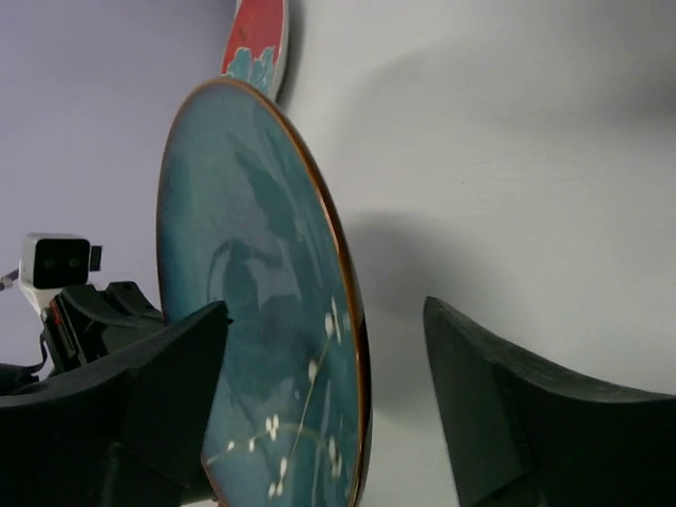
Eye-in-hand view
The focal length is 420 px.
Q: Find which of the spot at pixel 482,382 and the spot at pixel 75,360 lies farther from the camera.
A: Of the two, the spot at pixel 482,382 and the spot at pixel 75,360, the farther is the spot at pixel 75,360.
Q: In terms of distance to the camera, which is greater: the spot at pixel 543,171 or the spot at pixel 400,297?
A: Ranking the spot at pixel 543,171 and the spot at pixel 400,297 by depth, the farther comes out as the spot at pixel 400,297.
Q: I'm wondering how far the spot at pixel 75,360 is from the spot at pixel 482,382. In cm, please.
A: The distance from the spot at pixel 482,382 to the spot at pixel 75,360 is 30.2 centimetres.
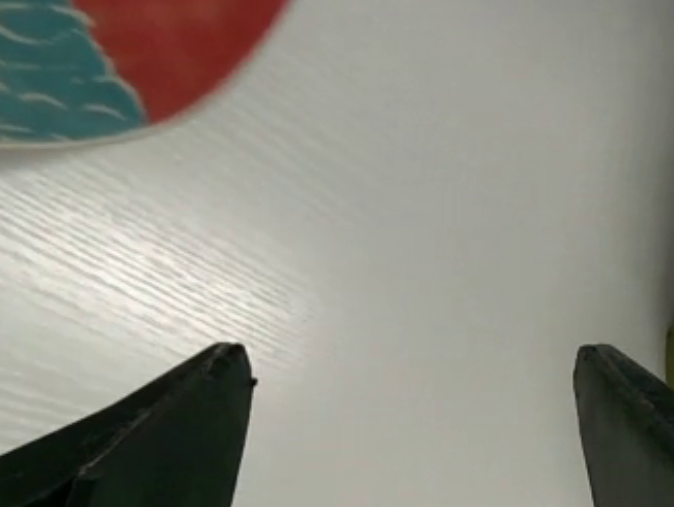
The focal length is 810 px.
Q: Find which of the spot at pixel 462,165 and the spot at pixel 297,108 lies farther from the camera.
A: Of the two, the spot at pixel 462,165 and the spot at pixel 297,108, the farther is the spot at pixel 462,165.
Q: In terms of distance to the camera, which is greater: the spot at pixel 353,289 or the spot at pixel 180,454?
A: Ranking the spot at pixel 353,289 and the spot at pixel 180,454 by depth, the farther comes out as the spot at pixel 353,289.
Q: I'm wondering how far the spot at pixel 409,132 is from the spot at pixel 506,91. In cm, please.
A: The distance from the spot at pixel 506,91 to the spot at pixel 409,132 is 7.2 centimetres.
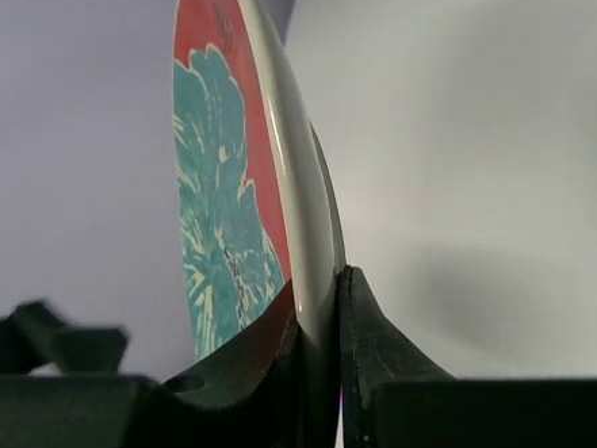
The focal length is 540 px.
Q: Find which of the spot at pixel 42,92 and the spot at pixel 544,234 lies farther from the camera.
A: Of the two, the spot at pixel 42,92 and the spot at pixel 544,234, the farther is the spot at pixel 42,92.
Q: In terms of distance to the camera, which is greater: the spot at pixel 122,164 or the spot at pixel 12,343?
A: Ranking the spot at pixel 122,164 and the spot at pixel 12,343 by depth, the farther comes out as the spot at pixel 122,164.
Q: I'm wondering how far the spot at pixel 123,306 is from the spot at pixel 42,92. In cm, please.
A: The distance from the spot at pixel 42,92 to the spot at pixel 123,306 is 28.6 centimetres.
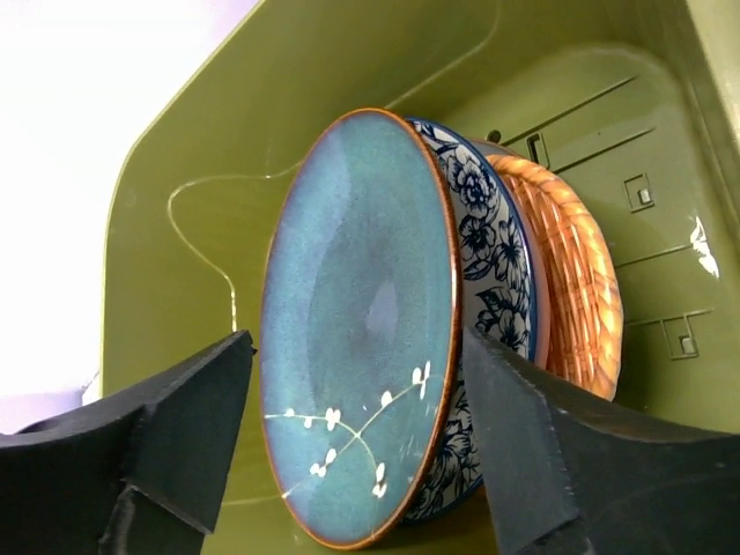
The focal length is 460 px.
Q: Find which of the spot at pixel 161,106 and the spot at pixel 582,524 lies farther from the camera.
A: Of the two, the spot at pixel 161,106 and the spot at pixel 582,524, the farther is the spot at pixel 161,106.
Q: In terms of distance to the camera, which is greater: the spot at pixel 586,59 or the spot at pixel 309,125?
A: Ranking the spot at pixel 586,59 and the spot at pixel 309,125 by depth, the farther comes out as the spot at pixel 309,125.
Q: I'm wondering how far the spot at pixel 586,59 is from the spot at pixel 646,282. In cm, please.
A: The distance from the spot at pixel 646,282 to the spot at pixel 586,59 is 13.3 centimetres.
